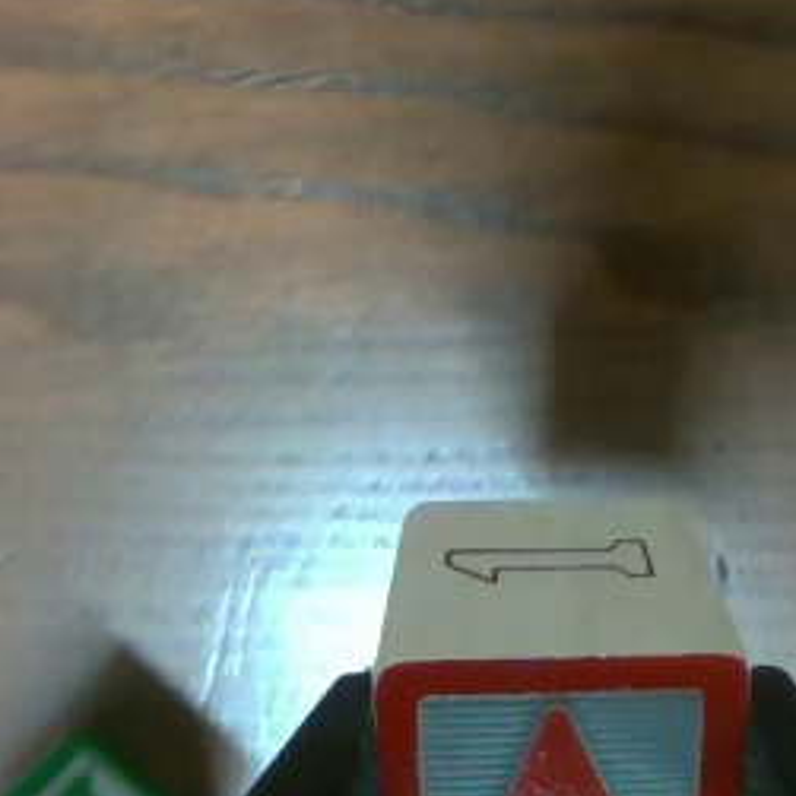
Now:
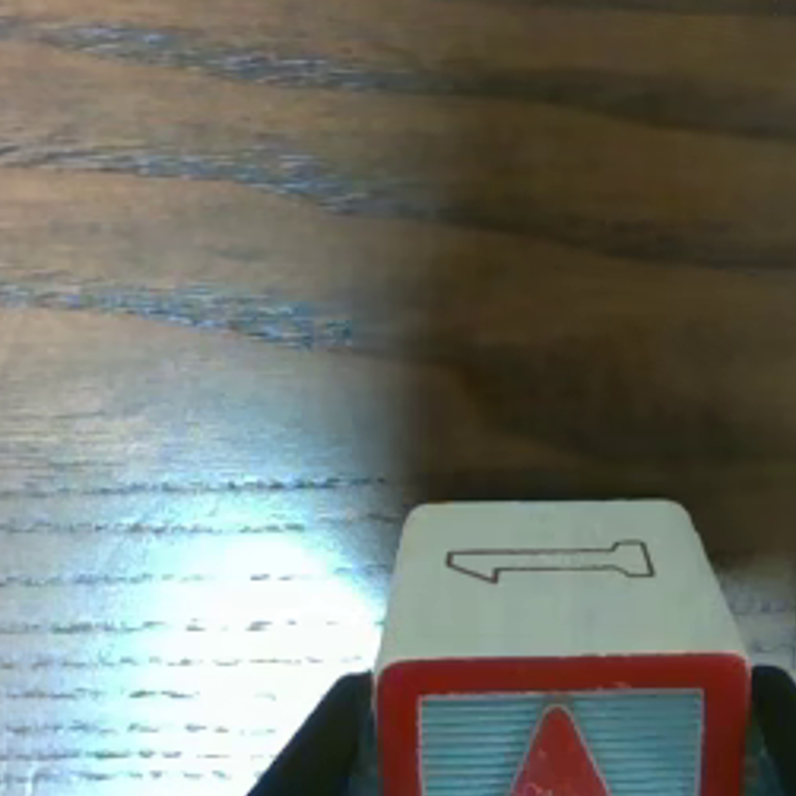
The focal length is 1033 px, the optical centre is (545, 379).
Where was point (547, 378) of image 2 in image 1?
[671, 253]
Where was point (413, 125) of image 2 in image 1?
[567, 49]
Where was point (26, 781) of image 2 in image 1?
[248, 586]
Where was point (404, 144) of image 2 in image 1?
[559, 64]
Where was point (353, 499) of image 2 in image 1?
[512, 351]
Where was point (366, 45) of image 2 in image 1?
out of view
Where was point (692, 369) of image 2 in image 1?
[790, 244]
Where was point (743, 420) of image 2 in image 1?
out of view
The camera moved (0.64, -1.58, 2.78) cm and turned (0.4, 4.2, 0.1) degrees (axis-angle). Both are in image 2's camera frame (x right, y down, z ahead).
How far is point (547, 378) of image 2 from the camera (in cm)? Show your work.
Same point in image 1: (671, 253)
Lens distortion: small
Without the rotation = (671, 253) rotated by (-0.4, -4.2, -0.1) degrees = (594, 261)
Disparity in y = 261 - 378 = -117 px
Pixels from centre = 261 - 379 = -118 px
Depth = (focal length * move down - pixels from centre * move ahead) / disparity = (1033 * (-1.58) - (-118) * 2.78) / (-117) = (-1632.14 - (-328.04)) / (-117) = -1304.1 / (-117) = 11.1 cm
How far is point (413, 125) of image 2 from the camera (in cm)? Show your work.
Same point in image 1: (567, 49)
Lens distortion: small
Without the rotation = (567, 49) rotated by (-0.4, -4.2, -0.1) degrees = (491, 57)
Disparity in x = 491 - 413 = 78 px
Pixels from centre = 491 - 545 = -54 px
Depth = (focal length * move right - pixels from centre * move ahead) / disparity = (1033 * 0.64 - (-54) * 2.78) / 78 = (661.12 - (-150.12)) / 78 = 811.24 / 78 = 10.4 cm
